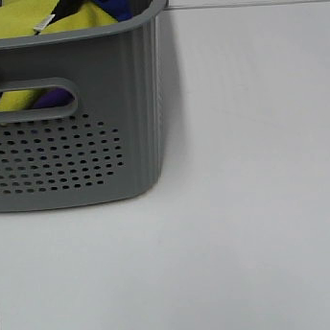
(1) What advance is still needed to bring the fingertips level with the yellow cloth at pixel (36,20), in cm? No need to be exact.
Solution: 38 cm
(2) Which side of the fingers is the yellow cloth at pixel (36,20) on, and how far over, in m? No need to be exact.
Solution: Left 0.13 m
